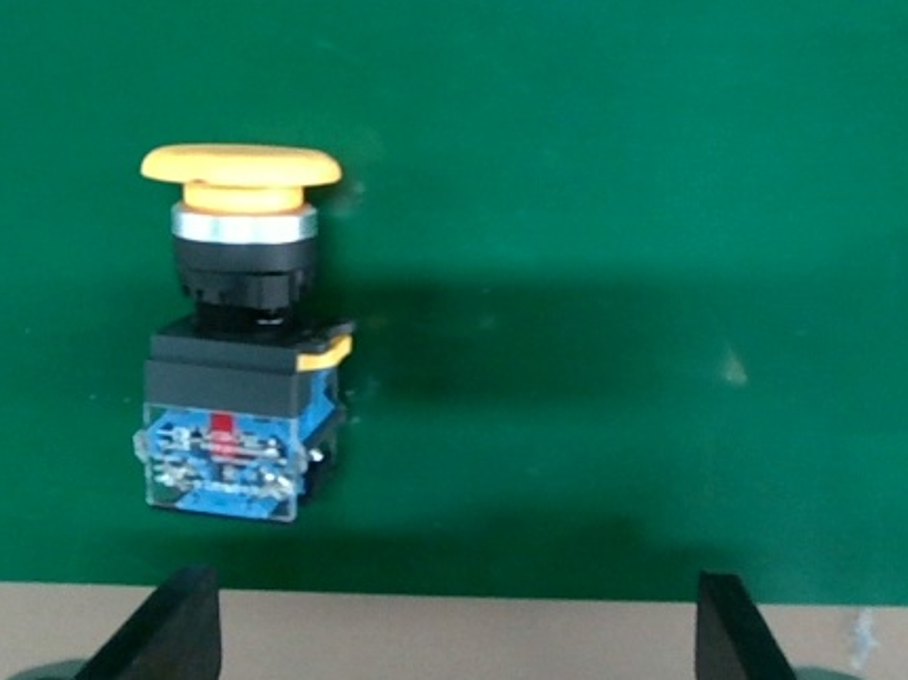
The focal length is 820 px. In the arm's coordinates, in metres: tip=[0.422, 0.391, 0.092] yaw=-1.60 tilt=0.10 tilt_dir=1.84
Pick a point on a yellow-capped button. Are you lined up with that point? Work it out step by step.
Yellow-capped button: at (226, 177)
Where the gripper would land: (483, 531)
Error right in the image ~ -0.047 m
Error up in the image ~ 0.083 m
Image right, in the arm's axes = (cos(yaw), sin(yaw)) = (cos(-1.60), sin(-1.60)) = (-0.029, -1.000)
Image up, in the arm's axes = (-sin(yaw), cos(yaw)) = (1.000, -0.029)
Move = error right * image right + error up * image up = -0.047 * (-0.029, -1.000) + 0.083 * (1.000, -0.029) = (0.084, 0.045) m
New position = tip + move = (0.422, 0.391) + (0.084, 0.045) = (0.506, 0.436) m
Length of the move = sqrt(0.084**2 + 0.045**2) = 0.095 m
Lined up (within 0.02 m)? 0.095 >= 0.02, so no
